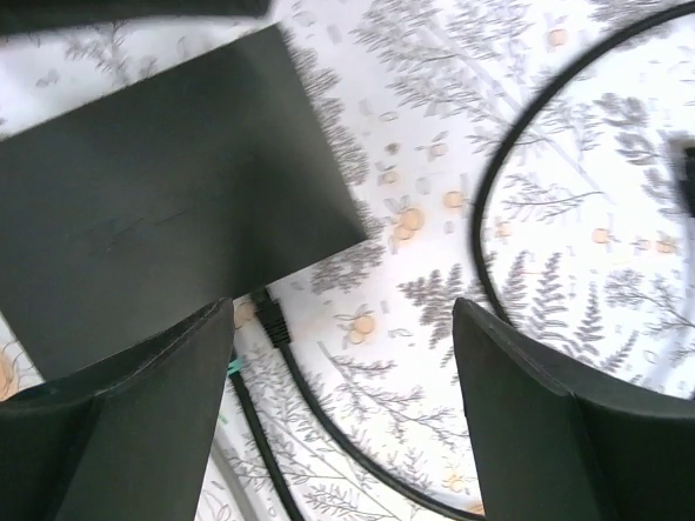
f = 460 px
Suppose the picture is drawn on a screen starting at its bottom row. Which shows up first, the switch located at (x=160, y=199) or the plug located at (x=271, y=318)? the plug
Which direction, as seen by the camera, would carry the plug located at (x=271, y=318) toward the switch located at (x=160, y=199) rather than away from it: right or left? left
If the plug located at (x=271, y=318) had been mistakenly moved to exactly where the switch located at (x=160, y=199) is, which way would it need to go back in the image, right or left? right
